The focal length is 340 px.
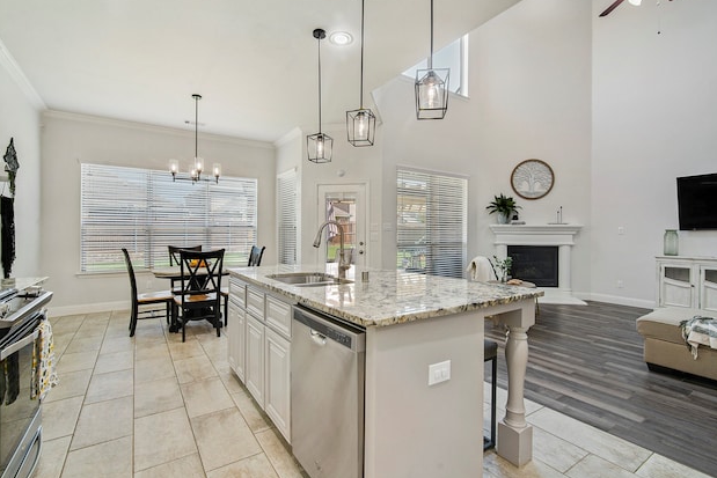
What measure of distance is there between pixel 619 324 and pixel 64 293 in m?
7.73

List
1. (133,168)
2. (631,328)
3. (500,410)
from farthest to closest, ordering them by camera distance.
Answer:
1. (133,168)
2. (631,328)
3. (500,410)

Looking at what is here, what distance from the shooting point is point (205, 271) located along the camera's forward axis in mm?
4628

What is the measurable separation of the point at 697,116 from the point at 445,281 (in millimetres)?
5478

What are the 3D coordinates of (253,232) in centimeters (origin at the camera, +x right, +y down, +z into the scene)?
(-201, -13, 643)

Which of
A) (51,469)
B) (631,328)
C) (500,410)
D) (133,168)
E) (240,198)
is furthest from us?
(240,198)

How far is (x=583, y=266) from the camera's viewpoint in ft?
19.9

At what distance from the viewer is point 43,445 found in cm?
200

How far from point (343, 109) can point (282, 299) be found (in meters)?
3.60

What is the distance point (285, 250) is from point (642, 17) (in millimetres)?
7059

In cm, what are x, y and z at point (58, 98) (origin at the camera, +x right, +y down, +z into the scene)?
(-388, -181, 437)

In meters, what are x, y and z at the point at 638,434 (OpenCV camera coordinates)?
(1.72, 1.20, 2.07)

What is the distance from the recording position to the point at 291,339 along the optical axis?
5.98 feet

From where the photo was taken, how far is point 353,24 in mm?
2797

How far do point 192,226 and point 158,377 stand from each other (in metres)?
3.44

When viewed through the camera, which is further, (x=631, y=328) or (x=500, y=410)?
(x=631, y=328)

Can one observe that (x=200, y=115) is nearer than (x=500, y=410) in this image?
No

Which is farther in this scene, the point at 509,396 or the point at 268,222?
the point at 268,222

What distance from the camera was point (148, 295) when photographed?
4.30 metres

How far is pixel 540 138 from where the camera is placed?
6.46 m

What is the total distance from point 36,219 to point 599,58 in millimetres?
9041

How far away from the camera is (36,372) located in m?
1.69

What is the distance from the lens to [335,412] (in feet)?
4.67
